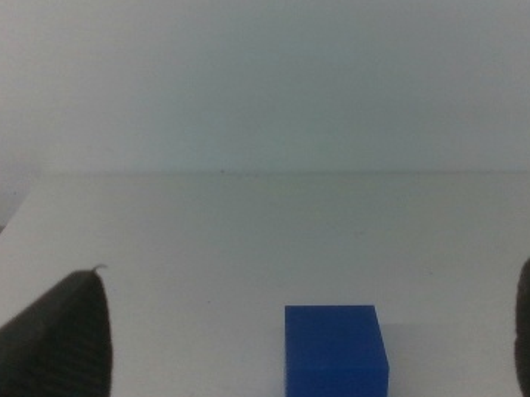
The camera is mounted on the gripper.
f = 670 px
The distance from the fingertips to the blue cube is 228 millimeters.
